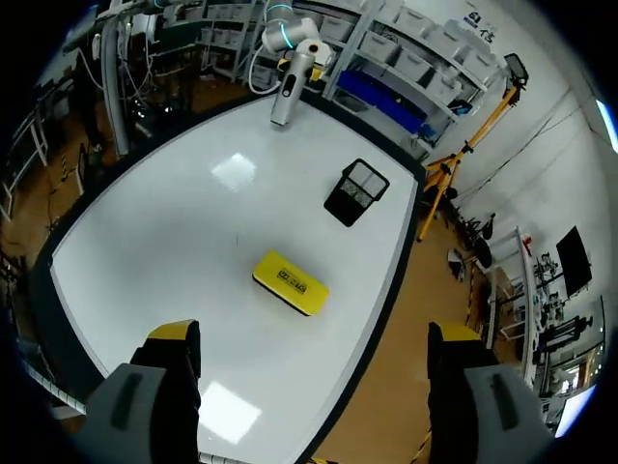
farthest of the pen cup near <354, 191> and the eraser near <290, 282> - the pen cup
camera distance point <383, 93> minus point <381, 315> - 105 cm
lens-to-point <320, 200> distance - 41 cm
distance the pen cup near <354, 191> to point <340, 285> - 16 cm
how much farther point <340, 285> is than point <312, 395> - 10 cm
